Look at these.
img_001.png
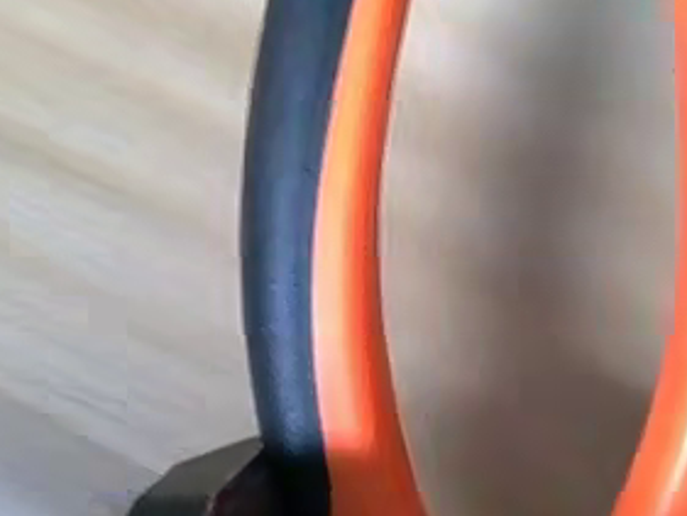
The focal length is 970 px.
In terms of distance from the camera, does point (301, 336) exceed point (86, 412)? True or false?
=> False
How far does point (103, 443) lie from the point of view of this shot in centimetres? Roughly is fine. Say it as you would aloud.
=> Thirteen centimetres
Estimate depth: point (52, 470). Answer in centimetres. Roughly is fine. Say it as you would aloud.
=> Thirteen centimetres
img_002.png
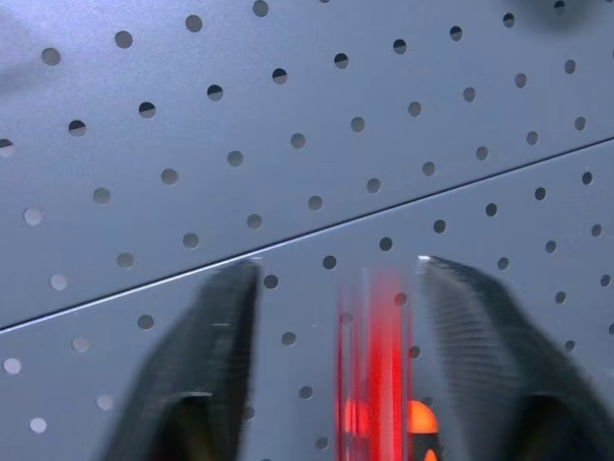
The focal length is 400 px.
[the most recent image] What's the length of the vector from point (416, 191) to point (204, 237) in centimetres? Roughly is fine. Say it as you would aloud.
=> Ten centimetres
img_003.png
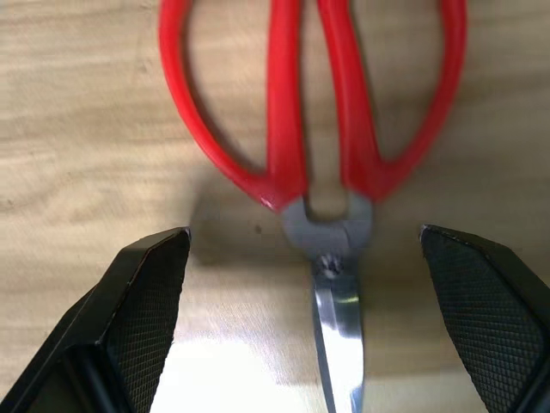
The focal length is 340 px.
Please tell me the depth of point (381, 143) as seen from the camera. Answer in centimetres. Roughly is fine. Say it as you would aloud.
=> Ten centimetres
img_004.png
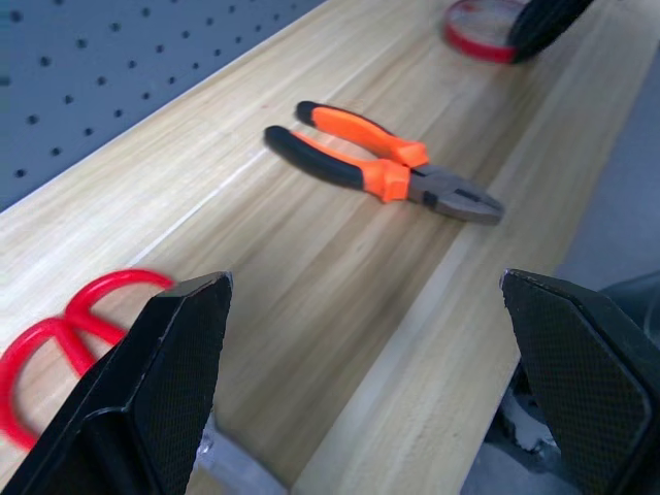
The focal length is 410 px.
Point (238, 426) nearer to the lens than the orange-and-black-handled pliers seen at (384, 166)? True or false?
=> True
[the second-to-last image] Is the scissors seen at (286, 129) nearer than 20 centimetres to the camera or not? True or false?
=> True
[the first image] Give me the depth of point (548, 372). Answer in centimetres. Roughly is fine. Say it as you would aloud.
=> Twelve centimetres
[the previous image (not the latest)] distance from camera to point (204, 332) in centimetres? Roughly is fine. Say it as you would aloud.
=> Eleven centimetres
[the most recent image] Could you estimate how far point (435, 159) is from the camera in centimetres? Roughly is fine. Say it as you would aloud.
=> Twenty-six centimetres
